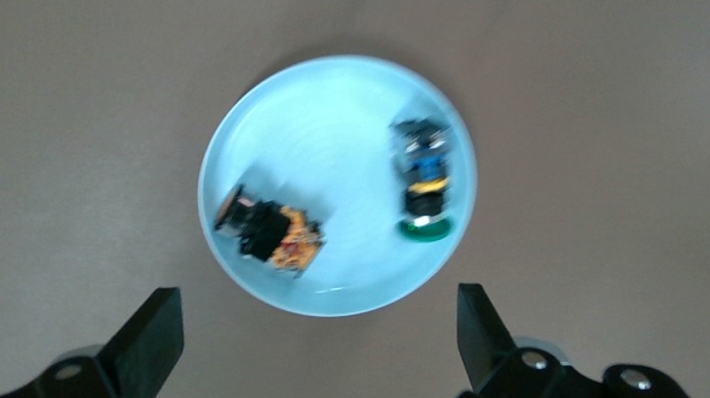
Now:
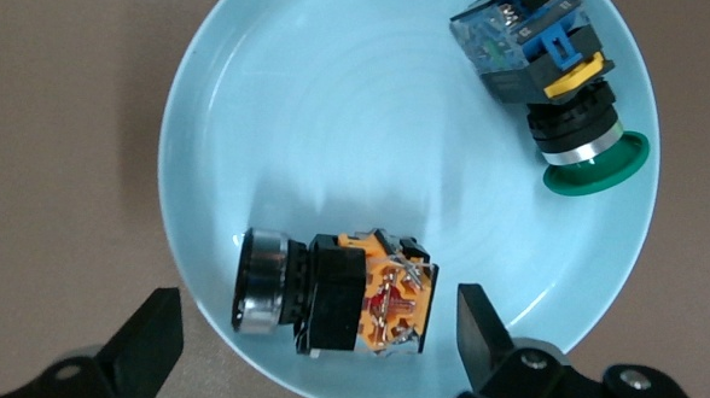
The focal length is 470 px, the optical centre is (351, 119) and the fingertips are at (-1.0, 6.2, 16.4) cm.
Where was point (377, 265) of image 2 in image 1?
[295, 229]
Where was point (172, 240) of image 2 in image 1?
[200, 177]
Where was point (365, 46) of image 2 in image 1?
[339, 117]
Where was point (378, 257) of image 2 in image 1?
[297, 225]
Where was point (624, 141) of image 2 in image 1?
[443, 222]
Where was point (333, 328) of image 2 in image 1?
[260, 249]
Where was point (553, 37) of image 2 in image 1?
[427, 164]
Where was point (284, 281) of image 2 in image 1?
[249, 218]
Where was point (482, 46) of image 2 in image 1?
[398, 145]
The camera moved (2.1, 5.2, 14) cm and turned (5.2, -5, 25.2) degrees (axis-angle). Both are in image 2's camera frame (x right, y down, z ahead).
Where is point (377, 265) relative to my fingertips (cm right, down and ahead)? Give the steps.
Same point in image 1: (295, 229)
Lens distortion: small
Corrected for the turn = (295, 229) rotated by (-5.2, 5, -25.2) degrees = (397, 278)
Shift in x = 397 - 377 = 20 px
Pixels from centre = 397 - 351 = 46 px
Depth = (focal length × move right - pixels from centre × move ahead) / shift = (470 × 2.1 - 46 × 14) / 20 = (987 - 644) / 20 = 343 / 20 = 17.1 cm
Right of the camera = (x - centre x) × depth / focal length = (377 - 351) × 17.1 / 470 = 0.9 cm
Down from the camera = (y - centre y) × depth / focal length = (265 - 119) × 17.1 / 470 = 5.3 cm
From the fingertips = (right, down, depth) - fingertips = (0.9, 5.3, 17.1) - (-1.0, 6.2, 16.4) = (1.9, -0.9, 0.7) cm
Between the fingers? maybe
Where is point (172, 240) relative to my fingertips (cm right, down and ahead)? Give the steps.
Same point in image 1: (200, 177)
Lens distortion: small
Corrected for the turn = (200, 177) rotated by (-5.2, 5, -25.2) degrees = (288, 268)
Shift in x = 288 - 172 = 116 px
Pixels from centre = 288 - 351 = -63 px
Depth = (focal length × move right - pixels from centre × move ahead) / shift = (470 × 2.1 - (-63) × 14) / 116 = (987 - (-882)) / 116 = 1869 / 116 = 16.1 cm
Right of the camera = (x - centre x) × depth / focal length = (172 - 351) × 16.1 / 470 = -6.1 cm
Down from the camera = (y - centre y) × depth / focal length = (240 - 119) × 16.1 / 470 = 4.1 cm
From the fingertips = (right, down, depth) - fingertips = (-6.1, 4.1, 16.1) - (-1.0, 6.2, 16.4) = (-5.1, -2.1, -0.3) cm
Between the fingers? no
